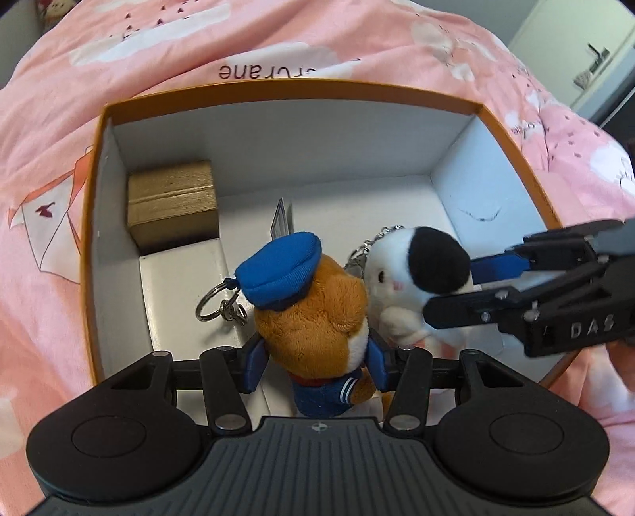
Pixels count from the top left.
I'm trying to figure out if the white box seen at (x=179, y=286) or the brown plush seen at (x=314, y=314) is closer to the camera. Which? the brown plush
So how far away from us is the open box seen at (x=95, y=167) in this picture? around 10.4 centimeters
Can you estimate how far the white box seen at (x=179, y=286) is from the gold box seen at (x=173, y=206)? around 5.1 centimeters
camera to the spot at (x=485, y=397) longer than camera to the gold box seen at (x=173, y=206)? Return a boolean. false
